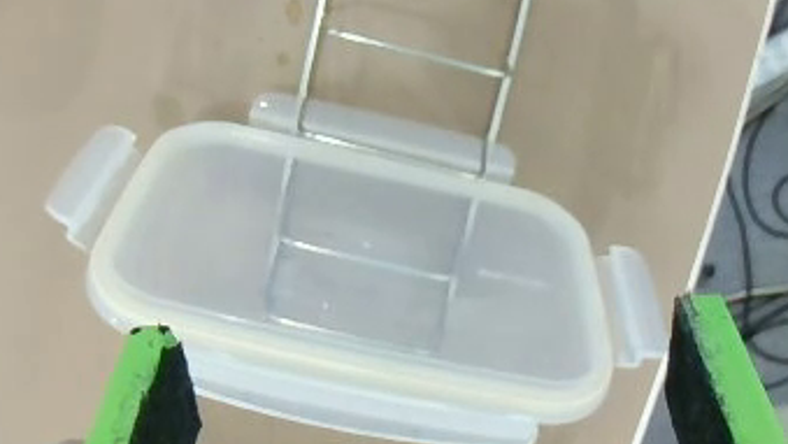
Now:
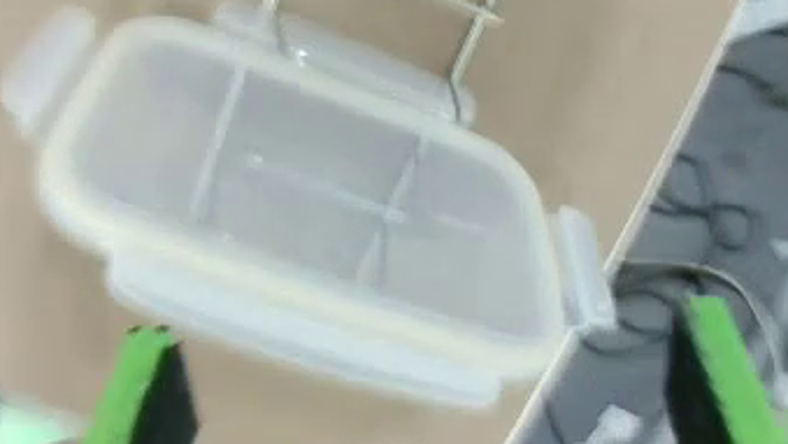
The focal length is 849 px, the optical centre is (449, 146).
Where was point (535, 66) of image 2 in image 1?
[574, 112]
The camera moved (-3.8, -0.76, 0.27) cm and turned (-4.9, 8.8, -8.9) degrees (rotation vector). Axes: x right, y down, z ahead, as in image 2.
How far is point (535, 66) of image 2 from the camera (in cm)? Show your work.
Same point in image 1: (574, 112)
Lens distortion: small
With the camera's turn undone = (574, 112) rotated by (4.9, -8.8, 8.9) degrees = (453, 49)
Shift in x = 453 − 535 = -82 px
Pixels from centre = 453 − 449 = 4 px
Depth = (focal length × move right − pixels from centre × move ahead) ÷ shift = (849 × (-3.8) − 4 × 0.27) ÷ (-82) = (-3226.2 − 1.08) ÷ (-82) = -3227.28 ÷ (-82) = 39.4 cm
